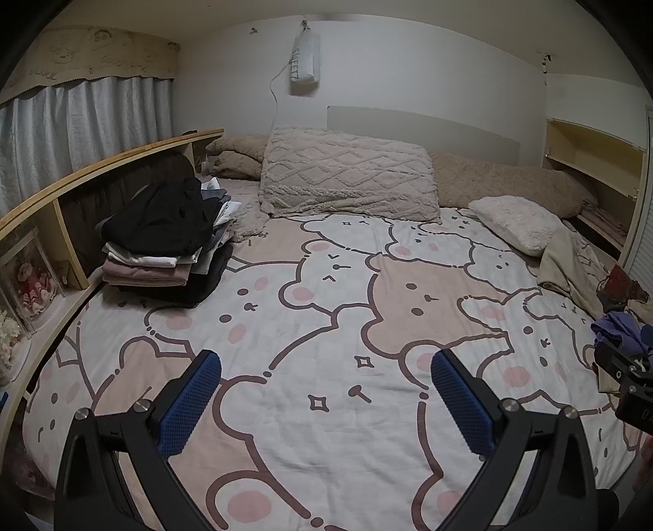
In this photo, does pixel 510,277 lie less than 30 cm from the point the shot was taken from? No.
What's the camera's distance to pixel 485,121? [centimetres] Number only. 95.6
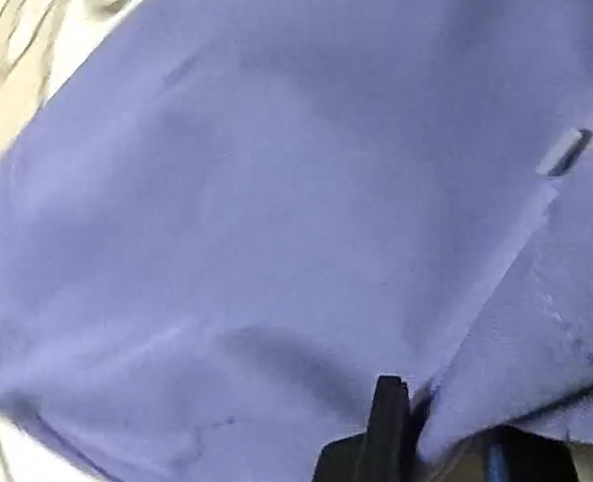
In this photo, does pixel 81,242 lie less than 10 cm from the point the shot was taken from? No.
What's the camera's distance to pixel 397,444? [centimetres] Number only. 9.5
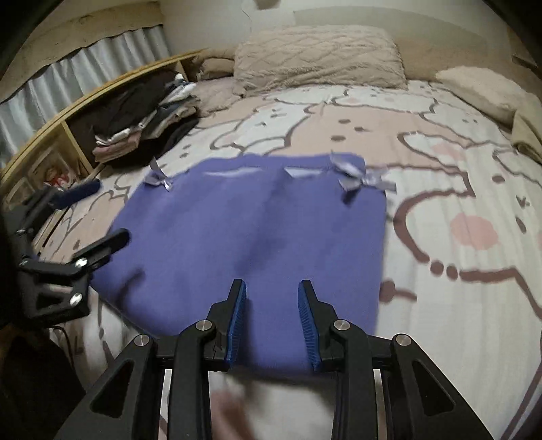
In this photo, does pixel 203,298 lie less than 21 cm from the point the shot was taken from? Yes.
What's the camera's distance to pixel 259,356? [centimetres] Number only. 10.5
